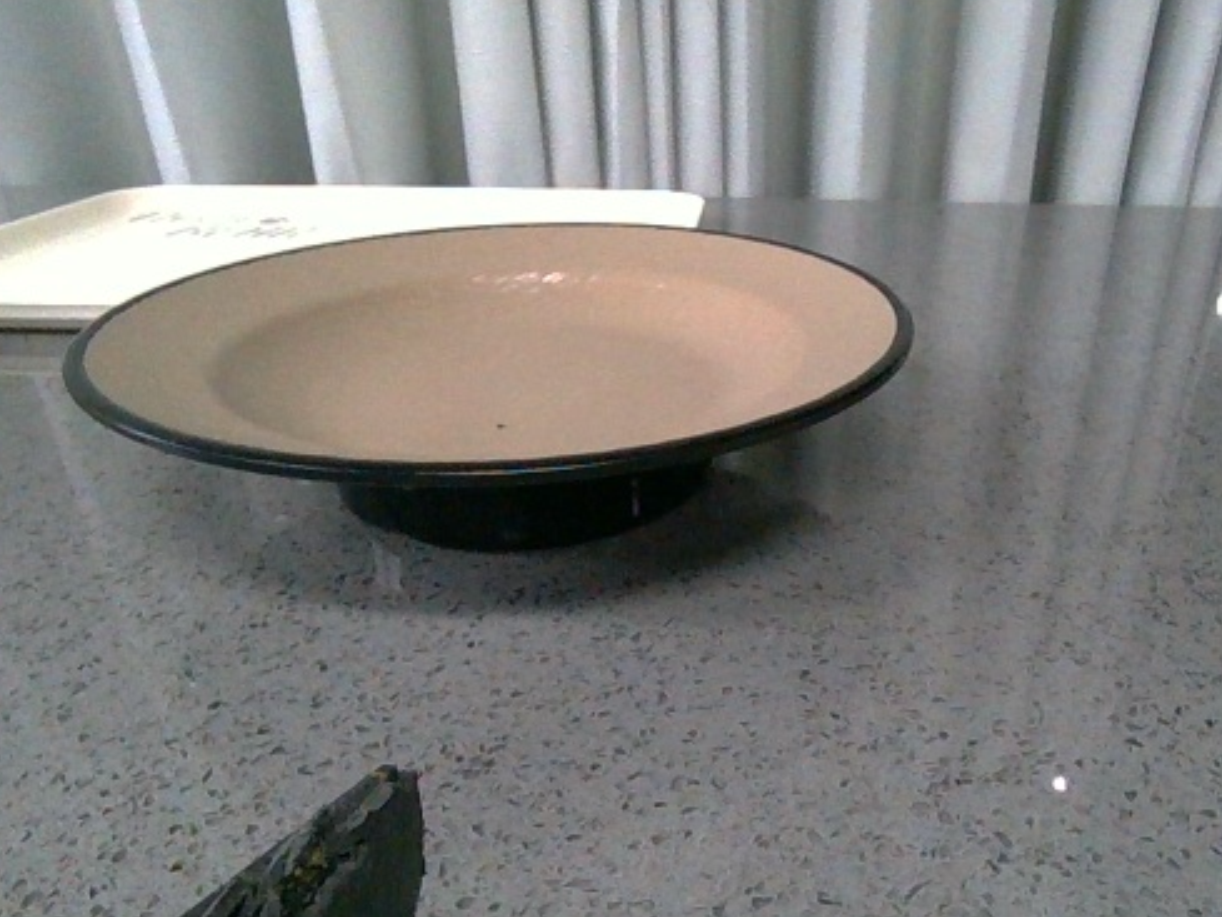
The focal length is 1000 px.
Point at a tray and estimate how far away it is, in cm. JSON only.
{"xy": [73, 251], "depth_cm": 54.9}
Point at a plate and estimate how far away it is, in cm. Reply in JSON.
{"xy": [488, 341], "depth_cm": 34.0}
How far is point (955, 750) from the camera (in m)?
0.192
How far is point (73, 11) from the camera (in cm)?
68.4
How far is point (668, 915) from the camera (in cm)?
15.7
